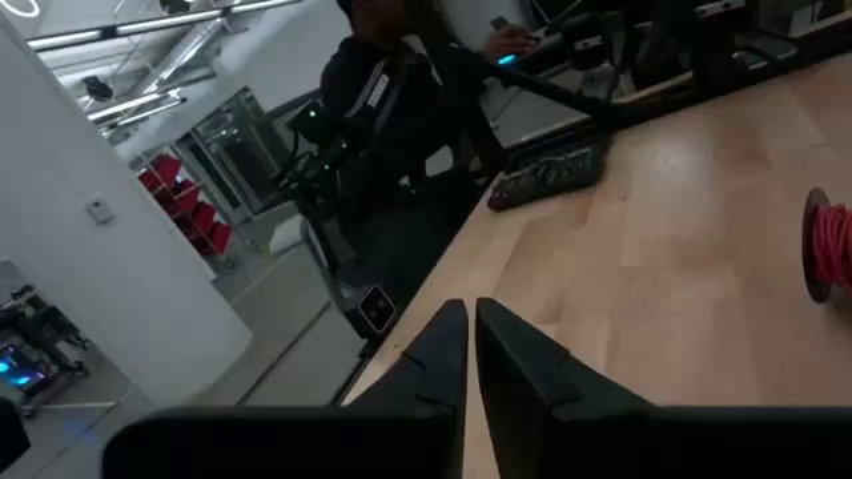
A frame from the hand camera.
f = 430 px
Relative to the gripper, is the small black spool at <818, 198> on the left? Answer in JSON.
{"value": false}
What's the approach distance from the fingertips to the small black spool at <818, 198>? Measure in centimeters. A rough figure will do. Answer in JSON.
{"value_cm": 16}
